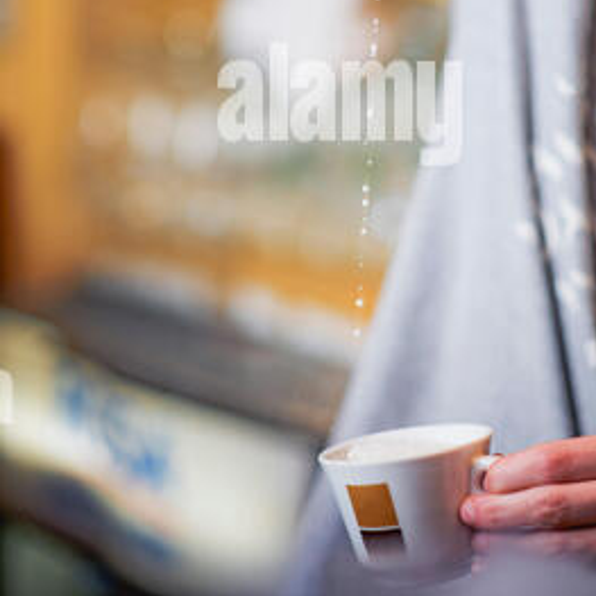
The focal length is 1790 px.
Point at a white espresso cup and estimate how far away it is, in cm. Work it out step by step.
Pixel: (411, 497)
Endpoints: (381, 576), (436, 424)
Size in pixels = sqrt((436 - 381)^2 + (576 - 424)^2) = 162 px
True size: about 6.8 cm
Distance = focal length * true size / size in pixels = 1790 * 6.8 / 162 = 75.1 cm
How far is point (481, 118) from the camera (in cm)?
88.3
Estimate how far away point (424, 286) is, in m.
0.901
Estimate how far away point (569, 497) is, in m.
0.779
